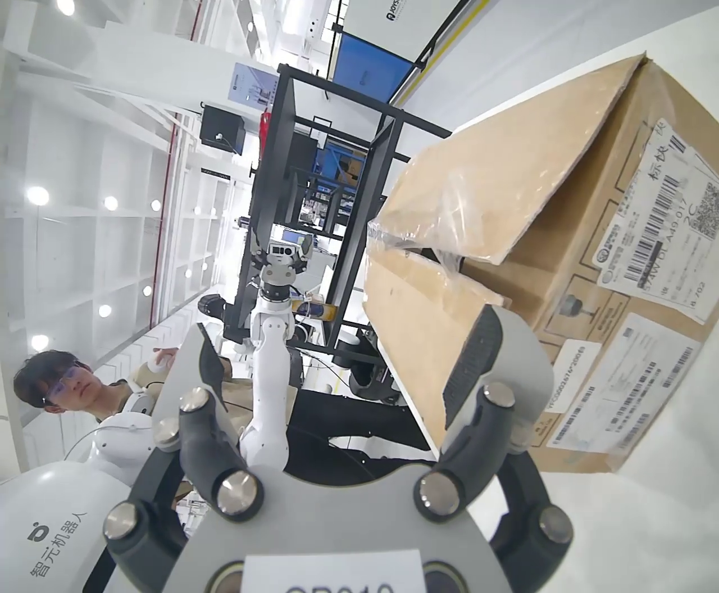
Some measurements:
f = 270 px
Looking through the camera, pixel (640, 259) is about 5.4 inches away.
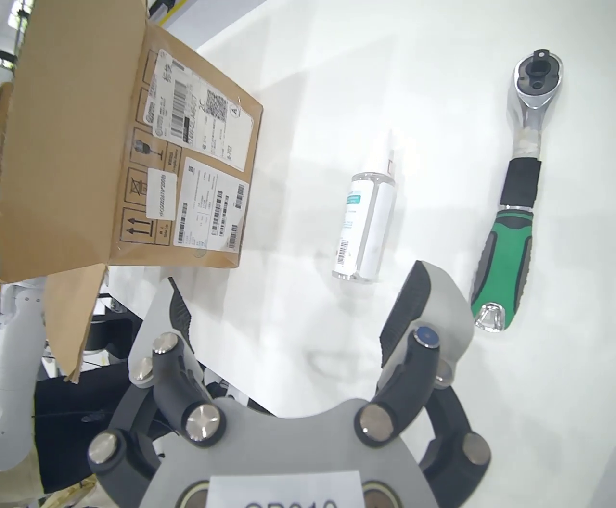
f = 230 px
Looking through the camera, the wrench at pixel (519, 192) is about 6.1 inches away.
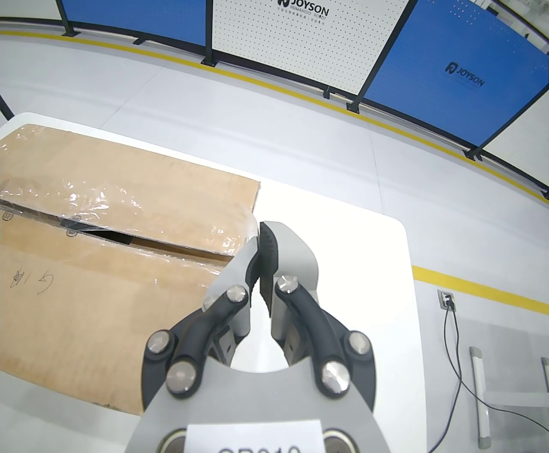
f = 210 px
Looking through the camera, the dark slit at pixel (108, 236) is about 7.5 inches away.
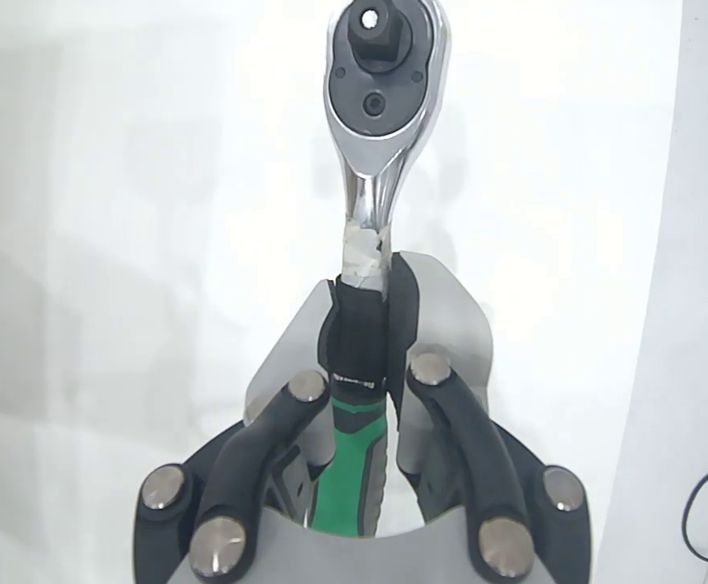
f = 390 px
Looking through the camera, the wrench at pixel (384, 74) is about 3.4 inches away.
